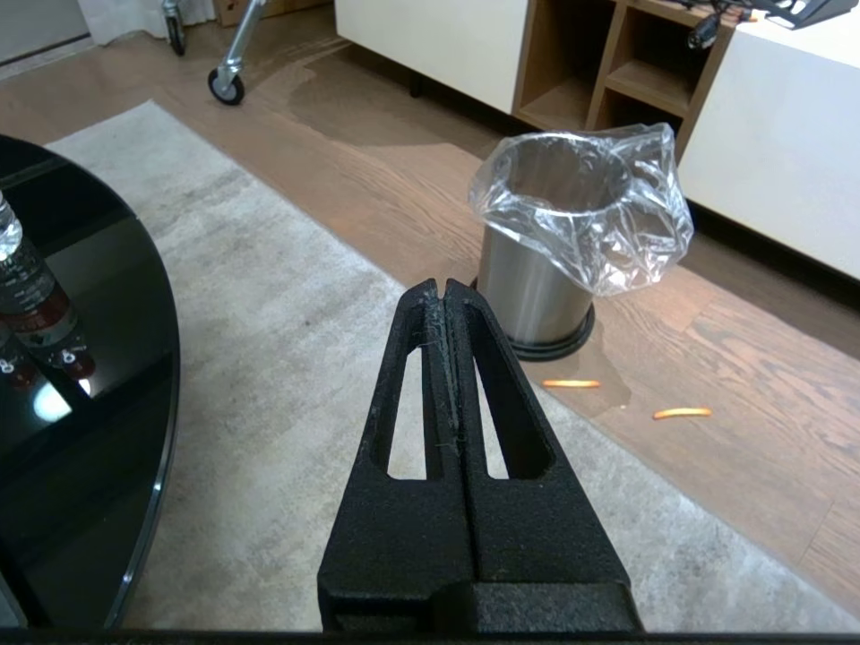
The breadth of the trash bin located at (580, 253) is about 30.7 centimetres.
